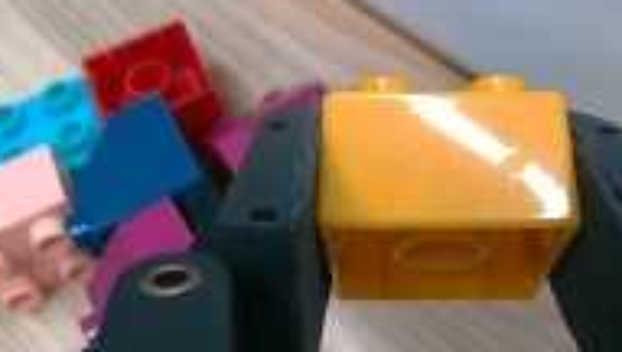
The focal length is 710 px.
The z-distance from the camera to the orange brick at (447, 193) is 9.2 cm.
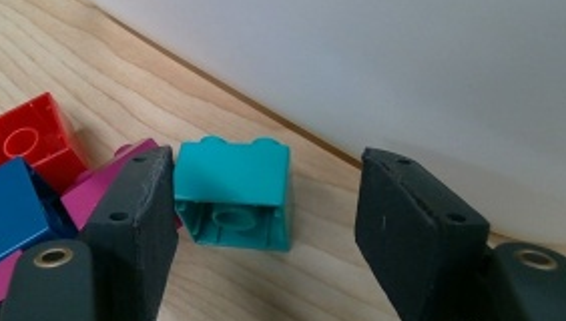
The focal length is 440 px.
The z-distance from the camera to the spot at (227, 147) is 11.6 cm.
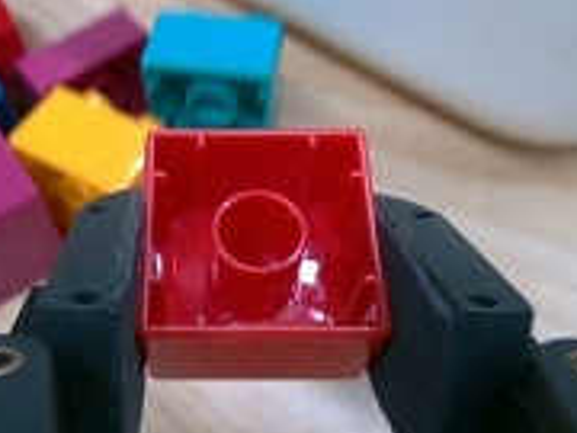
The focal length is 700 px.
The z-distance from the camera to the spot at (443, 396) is 7.9 cm.
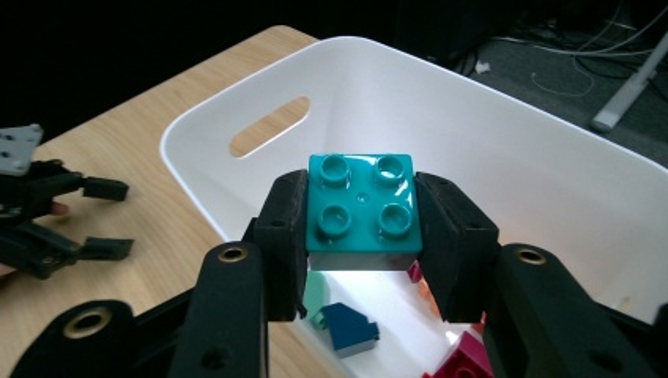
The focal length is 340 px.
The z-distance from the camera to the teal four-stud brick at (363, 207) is 10.0 cm.
